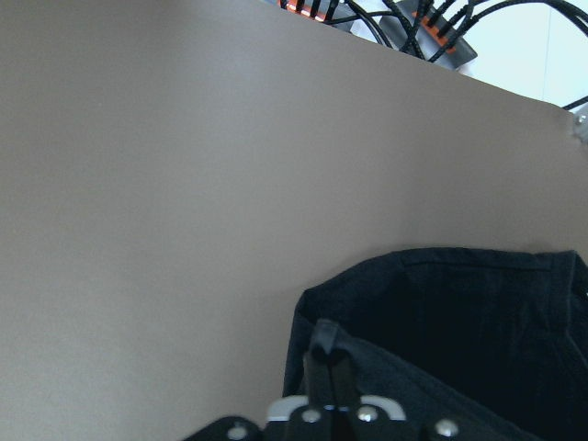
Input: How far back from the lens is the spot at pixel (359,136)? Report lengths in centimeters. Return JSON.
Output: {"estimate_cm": 35.0}
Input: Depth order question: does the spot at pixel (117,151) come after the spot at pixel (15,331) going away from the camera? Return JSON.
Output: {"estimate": true}
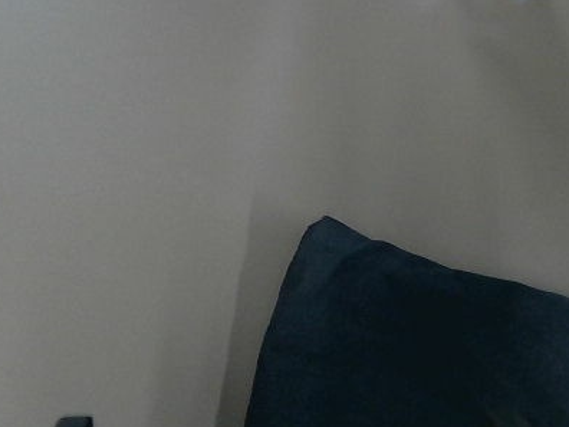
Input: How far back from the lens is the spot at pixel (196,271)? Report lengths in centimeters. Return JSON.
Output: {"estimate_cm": 29.2}
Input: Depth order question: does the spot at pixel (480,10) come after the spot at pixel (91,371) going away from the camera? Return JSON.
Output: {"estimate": true}
